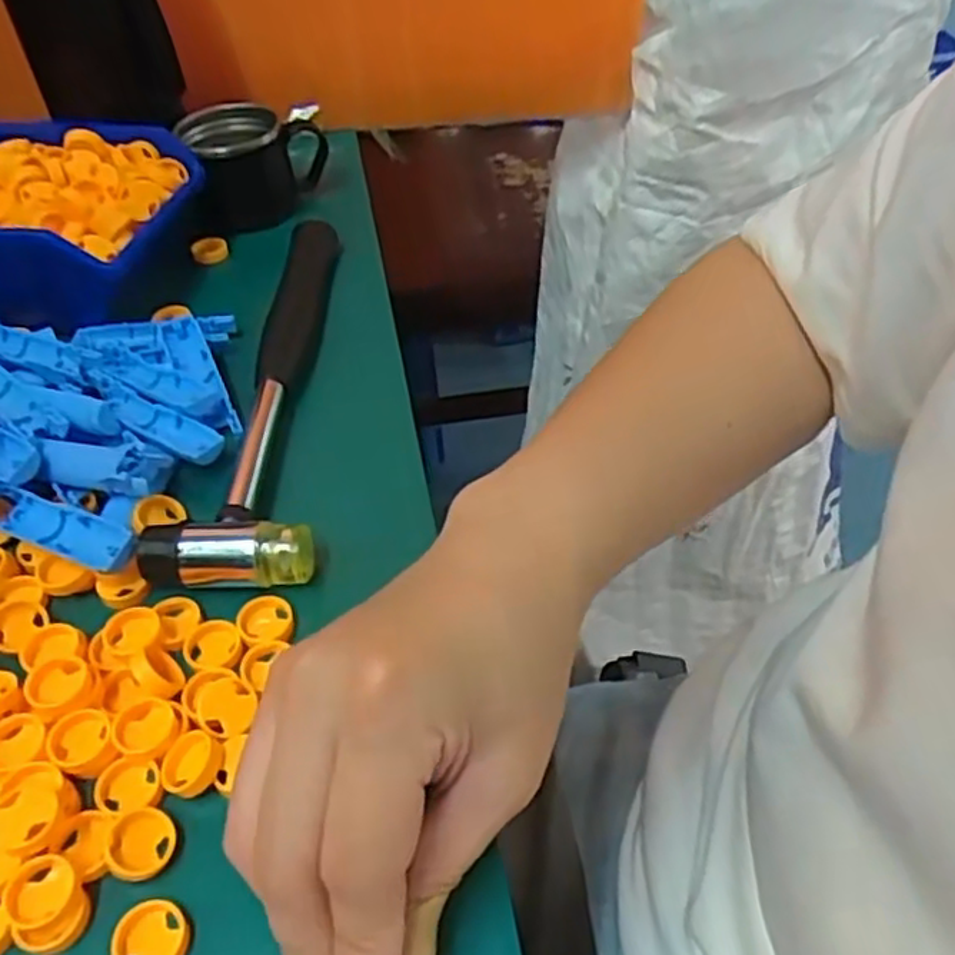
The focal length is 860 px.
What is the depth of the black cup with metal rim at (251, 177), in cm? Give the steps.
Opposite edges: (177, 137), (326, 137)
Physical size ≈ 8.8 cm
Size in the image = 326 - 177 = 149 px
Depth = focal length · physical size / size in the image = 860 · 8.8 / 149 = 50.8 cm
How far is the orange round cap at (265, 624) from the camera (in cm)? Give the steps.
Opposite edges: (235, 621), (295, 621)
Physical size ≈ 2.1 cm
Size in the image = 295 - 235 = 60 px
Depth = focal length · physical size / size in the image = 860 · 2.1 / 60 = 30.1 cm
